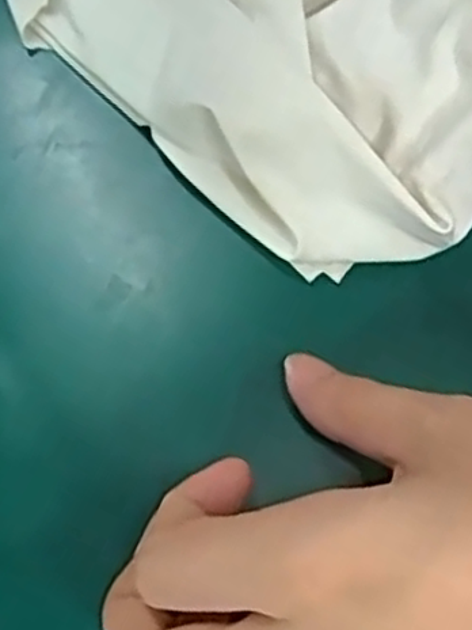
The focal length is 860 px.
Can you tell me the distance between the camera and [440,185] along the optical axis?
243mm

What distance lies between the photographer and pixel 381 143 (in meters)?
0.251

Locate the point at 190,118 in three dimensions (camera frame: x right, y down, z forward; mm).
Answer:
(-14, -59, 260)

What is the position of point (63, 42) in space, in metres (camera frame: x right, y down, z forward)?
(-0.058, -0.091, 0.288)

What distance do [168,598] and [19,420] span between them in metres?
0.088

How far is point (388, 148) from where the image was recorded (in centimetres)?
25.0

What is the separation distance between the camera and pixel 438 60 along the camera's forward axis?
0.234 meters

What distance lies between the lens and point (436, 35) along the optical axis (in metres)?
0.234

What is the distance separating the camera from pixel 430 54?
9.26 inches

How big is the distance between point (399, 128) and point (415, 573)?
4.93 inches

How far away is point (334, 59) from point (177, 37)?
5.1 centimetres

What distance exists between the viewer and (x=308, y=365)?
9.94 inches

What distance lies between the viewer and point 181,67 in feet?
0.862

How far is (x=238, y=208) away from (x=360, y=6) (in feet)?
0.230

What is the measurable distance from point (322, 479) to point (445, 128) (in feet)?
0.352

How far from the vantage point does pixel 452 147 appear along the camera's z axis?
9.28 inches

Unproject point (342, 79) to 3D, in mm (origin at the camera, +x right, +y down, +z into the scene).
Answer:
(31, -69, 247)
